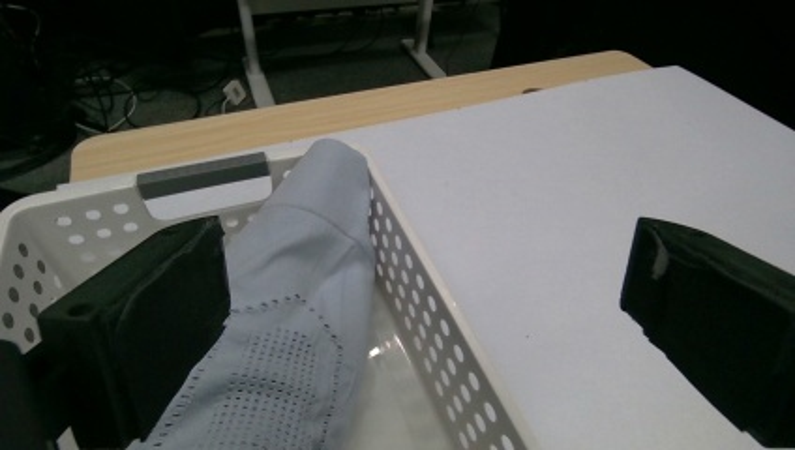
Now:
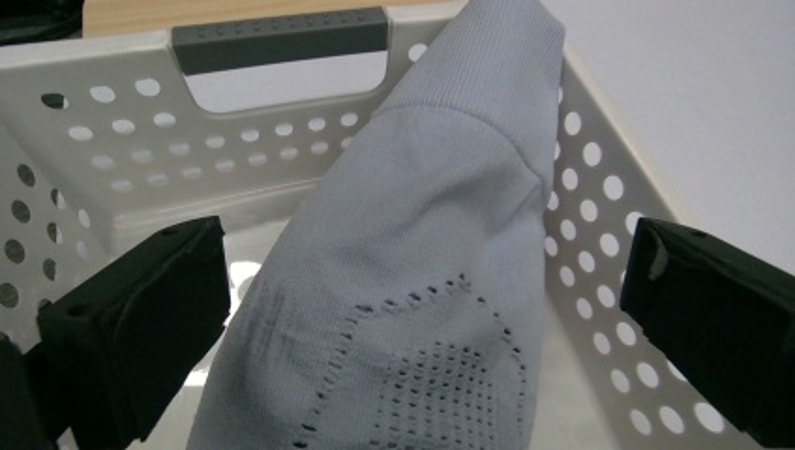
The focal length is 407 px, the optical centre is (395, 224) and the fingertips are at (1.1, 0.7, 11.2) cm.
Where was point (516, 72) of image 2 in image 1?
[332, 184]
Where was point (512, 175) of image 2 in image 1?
[333, 239]
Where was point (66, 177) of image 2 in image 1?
[63, 267]
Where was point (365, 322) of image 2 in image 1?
[234, 318]
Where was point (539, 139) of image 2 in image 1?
[351, 219]
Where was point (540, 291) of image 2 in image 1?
[361, 307]
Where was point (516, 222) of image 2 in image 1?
[344, 266]
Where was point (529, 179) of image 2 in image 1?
[346, 241]
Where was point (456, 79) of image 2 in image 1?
[296, 190]
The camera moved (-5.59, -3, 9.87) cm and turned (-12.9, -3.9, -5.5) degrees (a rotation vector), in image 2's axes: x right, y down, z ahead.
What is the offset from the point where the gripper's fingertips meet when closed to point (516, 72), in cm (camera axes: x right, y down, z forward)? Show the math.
Same point in image 1: (332, 184)
Lens distortion: small
Corrected for the turn = (332, 184) rotated by (12.9, 3.9, 5.5) degrees = (367, 84)
Disparity in x = 367 - 516 = -149 px
Pixels from centre = 367 - 395 = -28 px
Depth = (focal length × move right - pixels from centre × move ahead) / disparity = (407 × (-5.59) - (-28) × 9.87) / (-149) = (-2275.13 - (-276.36)) / (-149) = -1998.77 / (-149) = 13.4 cm
Right of the camera = (x - centre x) × depth / focal length = (516 - 395) × 13.4 / 407 = 4.0 cm
Down from the camera = (y - centre y) × depth / focal length = (72 - 224) × 13.4 / 407 = -5.0 cm
From the fingertips = (right, down, depth) - fingertips = (4.0, -5.0, 13.4) - (1.1, 0.7, 11.2) = (2.9, -5.7, 2.2) cm
Between the fingers? no
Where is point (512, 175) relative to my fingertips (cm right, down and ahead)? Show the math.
Same point in image 1: (333, 239)
Lens distortion: small
Corrected for the turn = (333, 239) rotated by (12.9, 3.9, 5.5) degrees = (364, 142)
Disparity in x = 364 - 512 = -148 px
Pixels from centre = 364 - 395 = -31 px
Depth = (focal length × move right - pixels from centre × move ahead) / disparity = (407 × (-5.59) - (-31) × 9.87) / (-148) = (-2275.13 - (-305.97)) / (-148) = -1969.16 / (-148) = 13.3 cm
Right of the camera = (x - centre x) × depth / focal length = (512 - 395) × 13.3 / 407 = 3.8 cm
Down from the camera = (y - centre y) × depth / focal length = (175 - 224) × 13.3 / 407 = -1.6 cm
From the fingertips = (right, down, depth) - fingertips = (3.8, -1.6, 13.3) - (1.1, 0.7, 11.2) = (2.7, -2.3, 2.1) cm
Between the fingers? no
